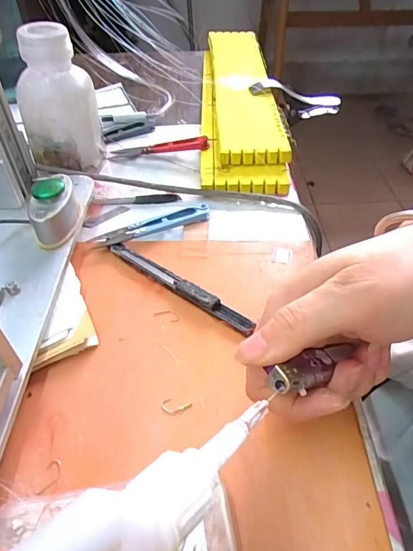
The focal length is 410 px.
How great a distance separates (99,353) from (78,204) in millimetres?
131

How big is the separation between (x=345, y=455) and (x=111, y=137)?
37.3 cm

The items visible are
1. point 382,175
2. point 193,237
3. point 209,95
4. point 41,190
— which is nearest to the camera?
point 41,190

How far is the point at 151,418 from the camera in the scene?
225 millimetres

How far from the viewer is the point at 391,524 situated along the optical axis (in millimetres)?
189

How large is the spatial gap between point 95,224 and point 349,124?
1.729m

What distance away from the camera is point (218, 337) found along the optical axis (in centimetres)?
26.0

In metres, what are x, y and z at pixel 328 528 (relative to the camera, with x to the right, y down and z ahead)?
(0.056, 0.116, 0.187)

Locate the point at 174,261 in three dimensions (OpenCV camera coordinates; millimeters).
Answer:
(-24, -11, 307)

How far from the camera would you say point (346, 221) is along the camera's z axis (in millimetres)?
1402

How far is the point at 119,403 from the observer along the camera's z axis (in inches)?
9.14

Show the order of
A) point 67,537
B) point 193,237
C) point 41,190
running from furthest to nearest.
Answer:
point 193,237
point 41,190
point 67,537

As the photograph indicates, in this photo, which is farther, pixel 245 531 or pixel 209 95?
pixel 209 95

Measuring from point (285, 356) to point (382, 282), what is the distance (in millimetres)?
50

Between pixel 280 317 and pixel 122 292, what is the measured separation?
14.3 centimetres

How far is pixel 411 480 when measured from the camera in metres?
0.287

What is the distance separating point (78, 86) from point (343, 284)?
28.7cm

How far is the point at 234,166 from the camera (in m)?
0.378

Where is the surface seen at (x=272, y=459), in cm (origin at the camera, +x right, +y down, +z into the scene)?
(3.4, 9.4, 21.0)

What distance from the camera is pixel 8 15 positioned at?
46.7 centimetres

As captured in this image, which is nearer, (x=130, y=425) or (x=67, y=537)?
(x=67, y=537)

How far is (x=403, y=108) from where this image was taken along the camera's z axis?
1914 mm

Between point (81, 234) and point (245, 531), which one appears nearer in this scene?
point (245, 531)
